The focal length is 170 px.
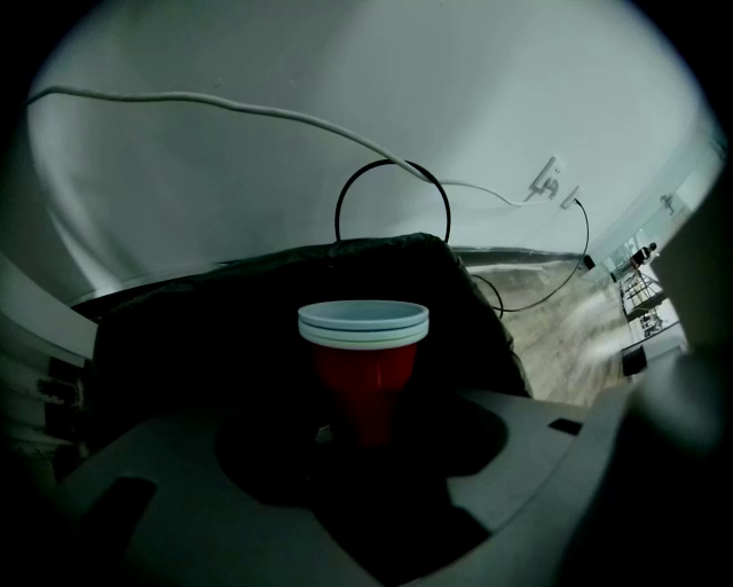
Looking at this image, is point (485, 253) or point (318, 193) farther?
point (485, 253)

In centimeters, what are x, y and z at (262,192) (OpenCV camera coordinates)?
(-14.2, -13.8, 19.8)

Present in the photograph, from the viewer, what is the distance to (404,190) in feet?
0.837

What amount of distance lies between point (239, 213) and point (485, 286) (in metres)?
0.698

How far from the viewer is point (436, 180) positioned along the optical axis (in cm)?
17.5

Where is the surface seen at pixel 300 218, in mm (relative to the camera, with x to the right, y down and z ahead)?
(-105, -119, 255)

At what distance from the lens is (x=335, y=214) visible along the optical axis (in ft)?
0.874

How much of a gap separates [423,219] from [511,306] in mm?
509

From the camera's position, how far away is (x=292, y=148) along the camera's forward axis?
160mm

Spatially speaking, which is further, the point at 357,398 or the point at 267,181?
the point at 267,181

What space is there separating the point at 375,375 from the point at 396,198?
11.04 inches

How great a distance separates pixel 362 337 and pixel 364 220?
0.898 ft

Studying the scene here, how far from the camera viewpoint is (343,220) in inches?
11.10

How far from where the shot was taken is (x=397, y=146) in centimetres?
18.7

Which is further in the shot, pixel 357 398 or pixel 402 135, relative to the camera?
pixel 402 135

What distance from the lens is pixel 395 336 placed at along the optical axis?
65mm

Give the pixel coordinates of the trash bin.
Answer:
(219, 317)

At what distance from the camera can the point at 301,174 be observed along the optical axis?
0.195m
